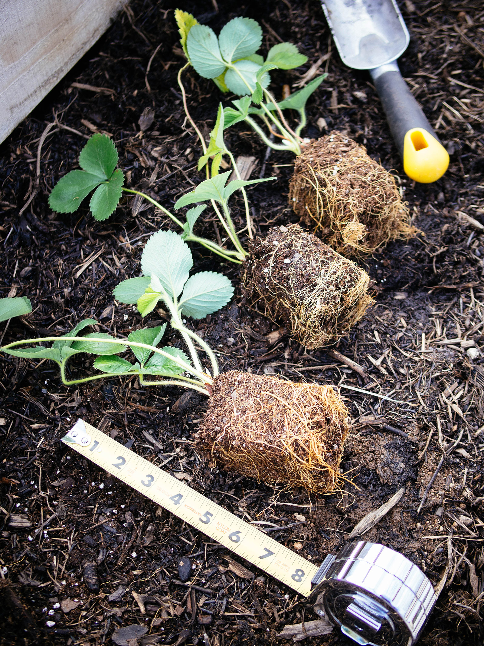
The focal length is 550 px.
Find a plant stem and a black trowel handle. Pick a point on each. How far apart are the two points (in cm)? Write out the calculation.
Plant stem: at (191, 237), depth ≈ 46.4 cm
Black trowel handle: at (410, 127), depth ≈ 49.9 cm
Gap in the image plane ≈ 22.1 cm
Depth gap = 49.9 − 46.4 = 3.5 cm
Straight-line distance = √(gap in the image plane² + depth gap²) = √(22.1² + 3.5²) = 22.4 cm
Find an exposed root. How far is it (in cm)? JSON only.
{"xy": [276, 430], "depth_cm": 38.9}
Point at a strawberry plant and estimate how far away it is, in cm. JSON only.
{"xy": [113, 188], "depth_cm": 47.4}
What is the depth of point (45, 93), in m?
0.511
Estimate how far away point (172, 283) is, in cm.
43.4
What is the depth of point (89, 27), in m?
0.521
